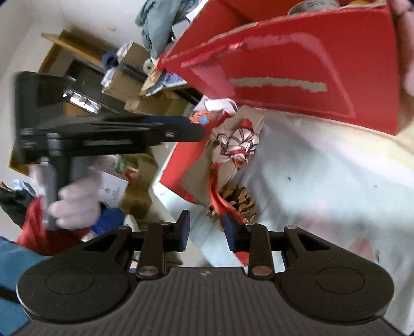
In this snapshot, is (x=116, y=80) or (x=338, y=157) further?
(x=116, y=80)

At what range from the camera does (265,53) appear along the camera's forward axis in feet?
0.426

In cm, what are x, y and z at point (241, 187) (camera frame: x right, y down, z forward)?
(4.0, 2.3, 21.3)

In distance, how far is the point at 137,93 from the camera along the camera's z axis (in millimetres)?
1122

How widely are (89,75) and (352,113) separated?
4.067m

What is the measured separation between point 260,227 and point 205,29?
325mm

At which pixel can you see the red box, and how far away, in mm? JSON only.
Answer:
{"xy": [297, 75], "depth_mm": 134}

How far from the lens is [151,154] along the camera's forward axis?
8.287 feet

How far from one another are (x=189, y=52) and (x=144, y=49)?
116.1 centimetres

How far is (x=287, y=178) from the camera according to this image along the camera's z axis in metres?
0.189

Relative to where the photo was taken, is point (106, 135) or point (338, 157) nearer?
point (106, 135)

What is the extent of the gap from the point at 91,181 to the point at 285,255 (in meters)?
0.163

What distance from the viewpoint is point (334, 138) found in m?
0.161

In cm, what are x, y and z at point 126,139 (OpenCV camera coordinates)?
(-5.8, -2.0, 13.0)

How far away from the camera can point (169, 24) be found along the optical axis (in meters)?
0.569

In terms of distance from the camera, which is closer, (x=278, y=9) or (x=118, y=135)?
(x=118, y=135)

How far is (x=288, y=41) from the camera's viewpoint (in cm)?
10.3

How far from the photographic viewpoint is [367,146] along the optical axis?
0.433ft
